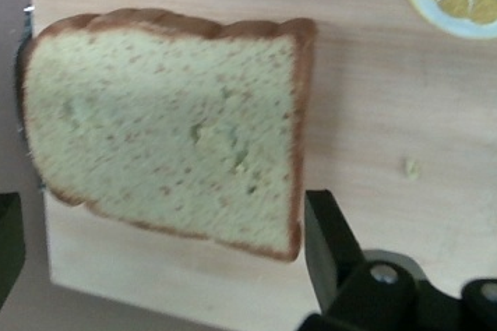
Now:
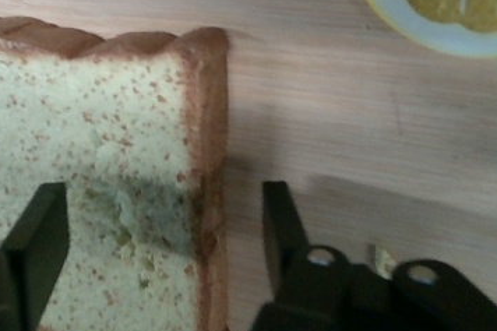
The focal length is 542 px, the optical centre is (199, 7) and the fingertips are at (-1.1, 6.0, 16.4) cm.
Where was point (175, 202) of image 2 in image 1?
[280, 132]
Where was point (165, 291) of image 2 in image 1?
[267, 193]
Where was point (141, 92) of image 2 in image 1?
[262, 61]
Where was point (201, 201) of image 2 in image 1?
[299, 131]
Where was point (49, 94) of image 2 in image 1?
[191, 63]
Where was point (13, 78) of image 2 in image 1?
[162, 53]
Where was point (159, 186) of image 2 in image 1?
[270, 122]
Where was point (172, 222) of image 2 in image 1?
[276, 146]
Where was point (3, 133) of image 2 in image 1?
[150, 91]
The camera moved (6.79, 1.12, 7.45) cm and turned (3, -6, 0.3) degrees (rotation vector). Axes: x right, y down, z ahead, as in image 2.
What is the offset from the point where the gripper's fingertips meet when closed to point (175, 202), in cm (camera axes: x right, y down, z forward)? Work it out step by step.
Same point in image 1: (280, 132)
Lens distortion: small
Corrected for the turn = (280, 132) rotated by (-3, 6, -0.3) degrees = (341, 165)
Parallax in x = 341 - 175 = 166 px
Pixels from centre = 341 - 199 = 142 px
Depth = (focal length * move right - pixels from centre * move ahead) / parallax = (542 * 6.79 - 142 * 7.45) / 166 = (3680.18 - 1057.9) / 166 = 2622.28 / 166 = 15.8 cm
Right of the camera = (x - centre x) * depth / focal length = (175 - 199) * 15.8 / 542 = -0.7 cm
Down from the camera = (y - centre y) * depth / focal length = (202 - 7) * 15.8 / 542 = 5.7 cm
Offset = (right, down, depth) - fingertips = (-0.7, 5.7, 15.8) - (-1.1, 6.0, 16.4) = (0.4, -0.3, -0.6) cm
Between the fingers? yes
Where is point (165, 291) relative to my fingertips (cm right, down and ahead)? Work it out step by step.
Same point in image 1: (267, 193)
Lens distortion: small
Corrected for the turn = (267, 193) rotated by (-3, 6, -0.3) degrees = (329, 229)
Parallax in x = 329 - 165 = 164 px
Pixels from centre = 329 - 199 = 130 px
Depth = (focal length * move right - pixels from centre * move ahead) / parallax = (542 * 6.79 - 130 * 7.45) / 164 = (3680.18 - 968.5) / 164 = 2711.68 / 164 = 16.5 cm
Right of the camera = (x - centre x) * depth / focal length = (165 - 199) * 16.5 / 542 = -1.0 cm
Down from the camera = (y - centre y) * depth / focal length = (291 - 7) * 16.5 / 542 = 8.6 cm
Offset = (right, down, depth) - fingertips = (-1.0, 8.6, 16.5) - (-1.1, 6.0, 16.4) = (0.1, 2.6, 0.1) cm
Between the fingers? no
